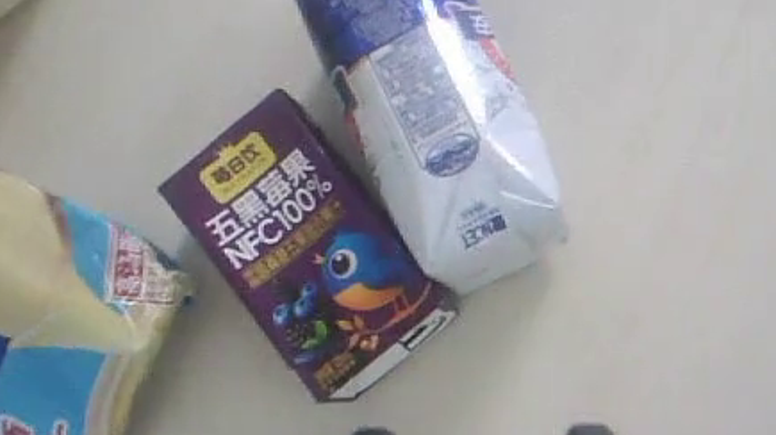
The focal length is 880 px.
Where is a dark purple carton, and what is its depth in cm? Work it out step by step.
Position in the image: (305, 243)
Edges: (244, 304), (371, 199)
Span in the image = √((371 − 244)² + (304 − 199)²) = 165 px
Actual span ≈ 4.9 cm
Distance from the camera = focal length × actual span / span in the image = 880 × 4.9 / 165 = 26.1 cm
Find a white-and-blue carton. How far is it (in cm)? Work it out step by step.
Position in the image: (429, 100)
Edges: (361, 137), (508, 68)
Span in the image = √((508 − 361)² + (137 − 68)²) = 162 px
Actual span ≈ 4.6 cm
Distance from the camera = focal length × actual span / span in the image = 880 × 4.6 / 162 = 25.0 cm
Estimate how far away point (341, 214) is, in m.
0.259
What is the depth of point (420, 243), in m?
0.239
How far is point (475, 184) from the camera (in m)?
0.236
